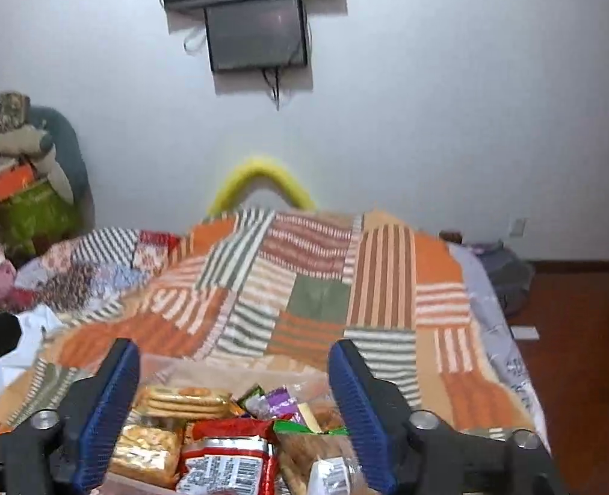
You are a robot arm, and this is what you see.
From the lens, the surface at column 142, row 174 is about 5.4 ft away.
From the lens, the surface at column 337, row 29 is about 4.4 ft away.
From the lens, the surface at column 349, row 314 is about 2.2 ft away.
From the lens, the surface at column 154, row 432 is about 0.9 ft away.
From the lens, the surface at column 357, row 198 is about 5.4 ft away.
From the lens, the surface at column 499, row 144 is about 4.9 ft away.
